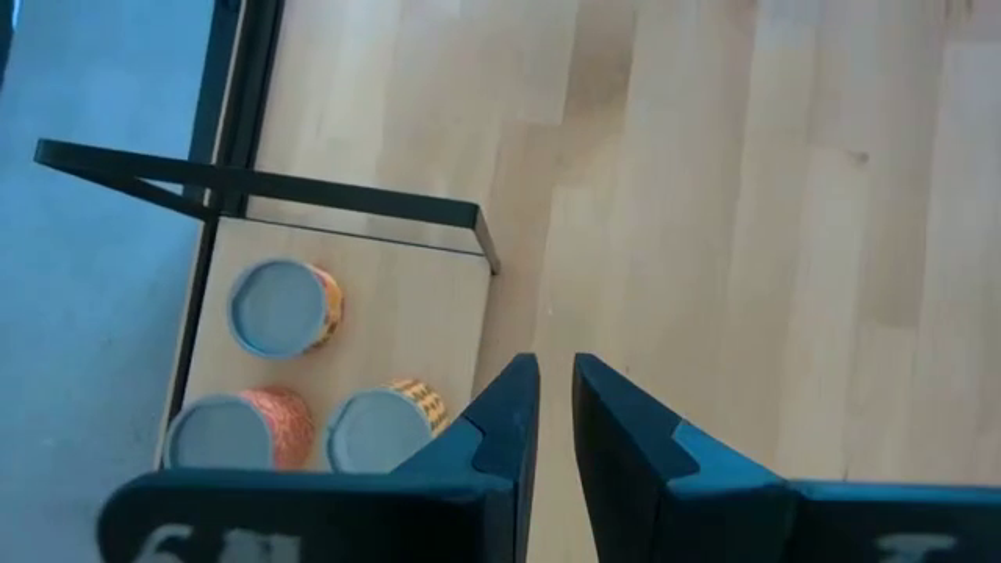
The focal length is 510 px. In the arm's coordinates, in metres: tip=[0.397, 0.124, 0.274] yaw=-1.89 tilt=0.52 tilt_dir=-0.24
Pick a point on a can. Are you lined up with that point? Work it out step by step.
Can: pixel (287, 296)
Where the gripper would land: (537, 375)
Offset right in the picture ≈ -0.157 m
Offset up in the picture ≈ 0.049 m
Picture right, in the arm's axes = (cos(yaw), sin(yaw)) = (cos(-1.89), sin(-1.89)) = (-0.314, -0.949)
Picture up, in the arm's axes = (-sin(yaw), cos(yaw)) = (0.949, -0.314)
Move = offset right × picture right + offset up × picture up = -0.157 × (-0.314, -0.949) + 0.049 × (0.949, -0.314) = (0.096, 0.134) m
Target = tip + move = (0.397, 0.124) + (0.096, 0.134) = (0.493, 0.258) m
Distance to move = √(0.096² + 0.134²) = 0.165 m
Lined up (within 0.02 m)? 0.165 ≥ 0.02, so no
